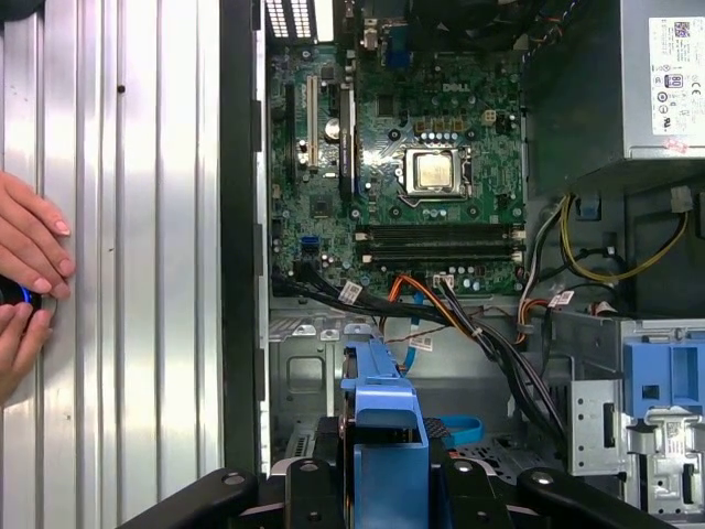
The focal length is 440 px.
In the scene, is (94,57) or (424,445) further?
(94,57)

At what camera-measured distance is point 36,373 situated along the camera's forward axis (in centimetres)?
42.8

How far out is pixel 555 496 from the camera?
101 mm

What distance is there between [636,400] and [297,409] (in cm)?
29.0

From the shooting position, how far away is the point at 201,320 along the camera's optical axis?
0.434 meters

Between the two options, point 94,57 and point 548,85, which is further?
point 94,57

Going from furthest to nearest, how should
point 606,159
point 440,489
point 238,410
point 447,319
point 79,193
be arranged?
point 79,193 > point 447,319 > point 606,159 > point 238,410 > point 440,489

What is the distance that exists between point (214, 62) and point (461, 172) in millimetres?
275

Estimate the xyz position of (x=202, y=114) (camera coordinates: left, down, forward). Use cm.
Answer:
(15.1, -16.0, 44.2)

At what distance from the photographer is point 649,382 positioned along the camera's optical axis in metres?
0.268

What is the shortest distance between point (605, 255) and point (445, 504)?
0.414m

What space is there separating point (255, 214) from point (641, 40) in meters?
0.280

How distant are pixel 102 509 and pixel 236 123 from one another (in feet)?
1.312

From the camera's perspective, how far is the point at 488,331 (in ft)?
1.210

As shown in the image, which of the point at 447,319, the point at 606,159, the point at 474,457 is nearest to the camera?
the point at 606,159

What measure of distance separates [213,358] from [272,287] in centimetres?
9.8

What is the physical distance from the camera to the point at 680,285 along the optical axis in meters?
0.362

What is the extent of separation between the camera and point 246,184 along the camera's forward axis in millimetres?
264

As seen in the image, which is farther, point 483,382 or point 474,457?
point 483,382

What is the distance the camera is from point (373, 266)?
417 mm

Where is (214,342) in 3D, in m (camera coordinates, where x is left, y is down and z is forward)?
(0.135, 0.071, 0.432)

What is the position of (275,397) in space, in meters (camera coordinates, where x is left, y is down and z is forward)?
(0.074, 0.126, 0.434)

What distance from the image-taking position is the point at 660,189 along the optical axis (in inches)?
15.05
